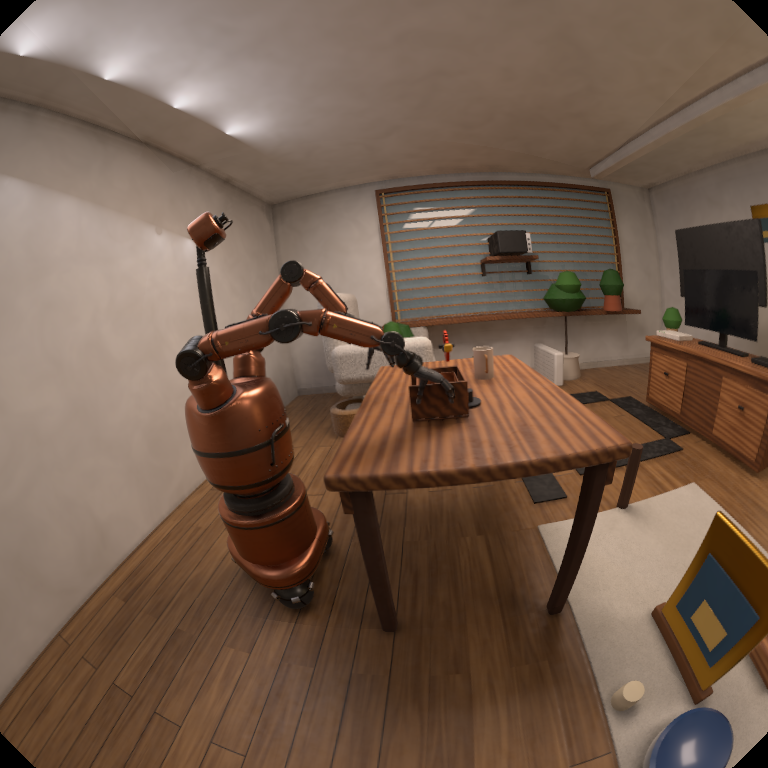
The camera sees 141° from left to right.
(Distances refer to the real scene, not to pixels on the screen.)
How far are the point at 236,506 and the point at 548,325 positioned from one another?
4.215 metres

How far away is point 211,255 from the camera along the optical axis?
8.311 ft

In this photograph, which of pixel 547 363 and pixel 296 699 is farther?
pixel 547 363

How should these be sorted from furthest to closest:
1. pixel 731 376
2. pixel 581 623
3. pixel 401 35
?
pixel 731 376
pixel 401 35
pixel 581 623

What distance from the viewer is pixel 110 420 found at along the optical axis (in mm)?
1400

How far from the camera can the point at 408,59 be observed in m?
1.241

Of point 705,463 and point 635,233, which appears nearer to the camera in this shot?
point 705,463

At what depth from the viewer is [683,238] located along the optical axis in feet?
5.233

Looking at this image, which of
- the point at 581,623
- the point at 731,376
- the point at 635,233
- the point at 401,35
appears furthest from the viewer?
the point at 635,233

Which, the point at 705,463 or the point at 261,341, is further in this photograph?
the point at 705,463

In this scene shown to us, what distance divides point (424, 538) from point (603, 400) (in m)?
2.516

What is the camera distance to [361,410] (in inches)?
44.77

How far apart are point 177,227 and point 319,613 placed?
9.498 feet

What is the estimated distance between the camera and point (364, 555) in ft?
2.704

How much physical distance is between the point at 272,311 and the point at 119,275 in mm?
1436

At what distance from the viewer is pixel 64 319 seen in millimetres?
1063

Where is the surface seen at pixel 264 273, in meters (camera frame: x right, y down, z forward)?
(-1.536, -1.421, 3.647)

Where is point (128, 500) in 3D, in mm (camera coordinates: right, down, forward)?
(-1636, 746, 1431)

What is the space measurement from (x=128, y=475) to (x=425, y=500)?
192.7 centimetres

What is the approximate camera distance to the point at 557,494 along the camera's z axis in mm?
1570

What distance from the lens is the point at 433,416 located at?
3.138ft

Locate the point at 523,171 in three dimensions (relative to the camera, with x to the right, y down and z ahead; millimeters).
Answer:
(1898, -2891, 3269)

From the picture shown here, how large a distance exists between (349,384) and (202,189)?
2.463 metres
